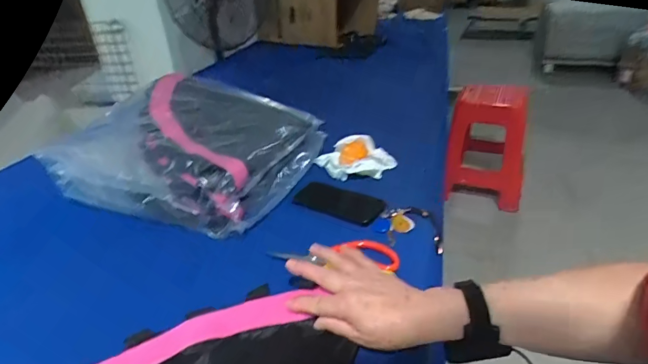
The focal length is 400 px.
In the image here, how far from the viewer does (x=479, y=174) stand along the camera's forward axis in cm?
206.3

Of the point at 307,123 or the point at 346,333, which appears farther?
the point at 307,123

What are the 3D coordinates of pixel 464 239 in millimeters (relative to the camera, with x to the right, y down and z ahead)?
(718, 294, 2062)

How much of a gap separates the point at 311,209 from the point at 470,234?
1.563 meters

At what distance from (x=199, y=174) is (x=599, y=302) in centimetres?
56.4

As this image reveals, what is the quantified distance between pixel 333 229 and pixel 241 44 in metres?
1.371

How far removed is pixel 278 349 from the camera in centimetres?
45.9

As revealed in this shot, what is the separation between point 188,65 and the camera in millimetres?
1819

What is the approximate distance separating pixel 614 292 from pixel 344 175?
0.507 metres

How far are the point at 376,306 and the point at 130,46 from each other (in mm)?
1835

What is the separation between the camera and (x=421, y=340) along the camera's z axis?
1.423ft

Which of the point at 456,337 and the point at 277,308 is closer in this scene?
the point at 456,337

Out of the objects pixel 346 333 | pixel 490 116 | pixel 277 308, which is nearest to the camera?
pixel 346 333

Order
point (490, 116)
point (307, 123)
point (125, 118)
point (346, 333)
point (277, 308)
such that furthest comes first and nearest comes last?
1. point (490, 116)
2. point (307, 123)
3. point (125, 118)
4. point (277, 308)
5. point (346, 333)

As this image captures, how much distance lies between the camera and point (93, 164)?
2.312 feet

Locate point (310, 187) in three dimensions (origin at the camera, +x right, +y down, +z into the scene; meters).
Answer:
(-0.024, 0.010, 0.736)

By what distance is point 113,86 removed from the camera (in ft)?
7.201

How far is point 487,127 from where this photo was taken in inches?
71.62

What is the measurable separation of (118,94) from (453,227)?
1.926 meters

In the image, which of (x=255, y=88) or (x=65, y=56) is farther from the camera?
(x=65, y=56)

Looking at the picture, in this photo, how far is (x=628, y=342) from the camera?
0.376 m

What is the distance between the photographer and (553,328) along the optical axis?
1.305ft

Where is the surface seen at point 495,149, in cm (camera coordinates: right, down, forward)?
(87.7, -16.7, 205.6)
